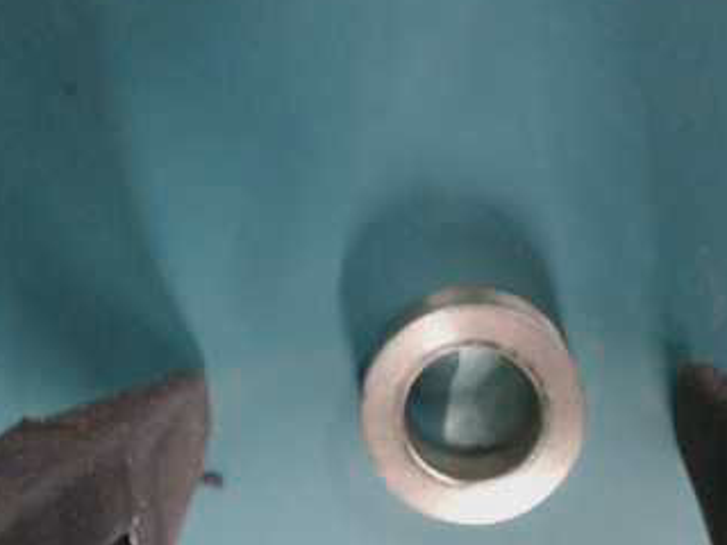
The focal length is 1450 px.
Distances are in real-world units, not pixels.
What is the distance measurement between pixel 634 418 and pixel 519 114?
0.034m

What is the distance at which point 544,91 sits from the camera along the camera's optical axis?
14.3 centimetres

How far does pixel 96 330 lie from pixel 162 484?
1.7 centimetres

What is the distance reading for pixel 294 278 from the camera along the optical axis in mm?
147

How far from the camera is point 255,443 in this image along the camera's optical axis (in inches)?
5.92

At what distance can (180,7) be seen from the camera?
144 millimetres

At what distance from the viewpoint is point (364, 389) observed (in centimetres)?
14.3

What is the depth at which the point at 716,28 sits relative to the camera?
0.142m

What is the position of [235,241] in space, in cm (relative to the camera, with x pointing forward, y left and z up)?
(14.7, 1.3, 0.3)

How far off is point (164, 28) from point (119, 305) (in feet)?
0.092

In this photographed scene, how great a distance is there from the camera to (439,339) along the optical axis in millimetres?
142

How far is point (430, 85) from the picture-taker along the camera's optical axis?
144mm

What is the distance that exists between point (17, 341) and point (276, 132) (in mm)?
34

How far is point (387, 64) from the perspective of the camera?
0.471 feet

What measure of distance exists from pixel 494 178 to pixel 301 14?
0.025m

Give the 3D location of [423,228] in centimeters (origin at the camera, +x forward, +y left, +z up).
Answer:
(14.6, -0.6, 0.4)

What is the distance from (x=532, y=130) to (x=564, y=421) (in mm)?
29

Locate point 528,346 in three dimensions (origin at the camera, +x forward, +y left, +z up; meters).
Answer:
(0.142, -0.016, -0.007)
